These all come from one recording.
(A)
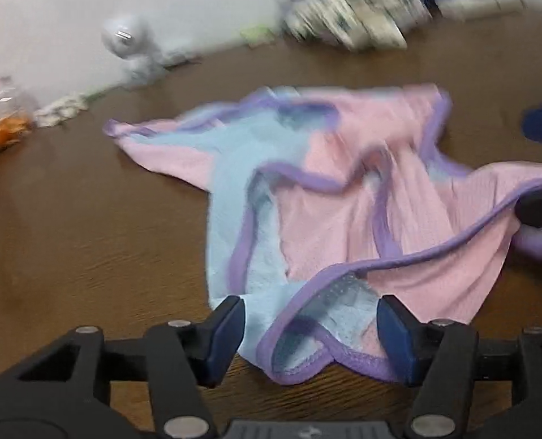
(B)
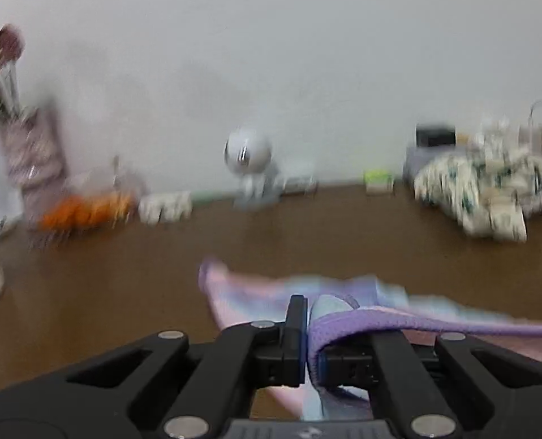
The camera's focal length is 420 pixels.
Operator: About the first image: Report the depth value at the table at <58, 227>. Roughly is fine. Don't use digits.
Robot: Thirty-eight centimetres.
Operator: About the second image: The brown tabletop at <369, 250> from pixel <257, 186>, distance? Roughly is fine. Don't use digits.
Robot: Twenty-nine centimetres.
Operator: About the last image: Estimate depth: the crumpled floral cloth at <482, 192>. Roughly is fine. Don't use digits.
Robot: Fifty-one centimetres.
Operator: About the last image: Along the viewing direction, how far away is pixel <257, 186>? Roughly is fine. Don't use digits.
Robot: Seventy-five centimetres.
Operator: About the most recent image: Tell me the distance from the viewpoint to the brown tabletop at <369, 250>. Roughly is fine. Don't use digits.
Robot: Fifty-three centimetres.
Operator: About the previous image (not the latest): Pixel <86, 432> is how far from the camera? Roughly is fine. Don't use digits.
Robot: Six centimetres.
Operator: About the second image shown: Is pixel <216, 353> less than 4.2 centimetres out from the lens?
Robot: No.
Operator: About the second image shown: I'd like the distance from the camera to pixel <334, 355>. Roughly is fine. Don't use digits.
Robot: Ten centimetres.
